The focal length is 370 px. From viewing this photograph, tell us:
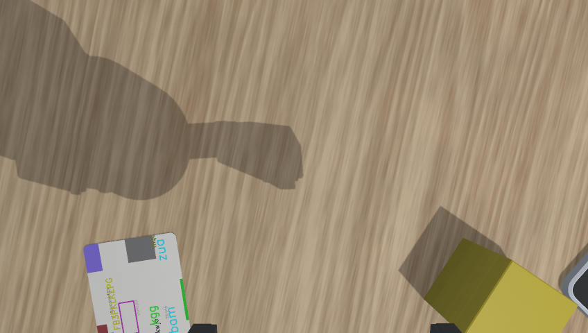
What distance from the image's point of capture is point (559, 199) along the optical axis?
0.250 meters

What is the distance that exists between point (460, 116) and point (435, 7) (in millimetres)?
70

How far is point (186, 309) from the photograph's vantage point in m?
0.228

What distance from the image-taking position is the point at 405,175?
0.781 ft

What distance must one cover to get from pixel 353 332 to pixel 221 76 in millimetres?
183

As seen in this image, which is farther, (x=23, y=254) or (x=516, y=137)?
(x=516, y=137)

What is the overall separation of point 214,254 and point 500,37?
229 millimetres

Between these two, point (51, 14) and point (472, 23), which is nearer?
point (51, 14)

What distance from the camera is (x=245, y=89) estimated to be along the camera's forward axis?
22.4cm

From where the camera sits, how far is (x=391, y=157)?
0.236m

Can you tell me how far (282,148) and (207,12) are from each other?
92 mm

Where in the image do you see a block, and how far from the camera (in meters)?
(496, 295), 0.197 meters

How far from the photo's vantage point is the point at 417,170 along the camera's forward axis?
9.39 inches

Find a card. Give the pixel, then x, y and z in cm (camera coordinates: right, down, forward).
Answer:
(137, 285), at (-9.5, 7.2, 22.4)

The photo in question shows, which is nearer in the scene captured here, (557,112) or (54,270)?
(54,270)

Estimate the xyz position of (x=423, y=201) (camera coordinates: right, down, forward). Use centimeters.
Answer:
(8.4, 2.3, 24.0)

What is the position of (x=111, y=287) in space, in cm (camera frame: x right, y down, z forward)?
(-10.9, 7.3, 22.3)

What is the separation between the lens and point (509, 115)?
0.243m

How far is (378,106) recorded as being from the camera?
233 millimetres
